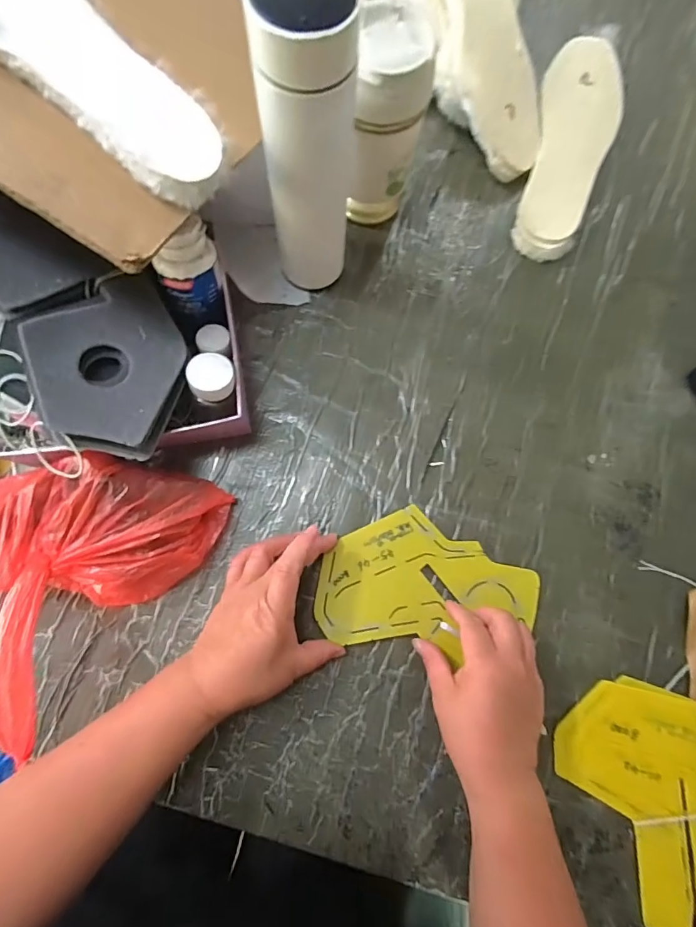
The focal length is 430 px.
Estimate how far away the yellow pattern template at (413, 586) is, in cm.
39.5
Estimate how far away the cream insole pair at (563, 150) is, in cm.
46.7
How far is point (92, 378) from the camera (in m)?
0.319
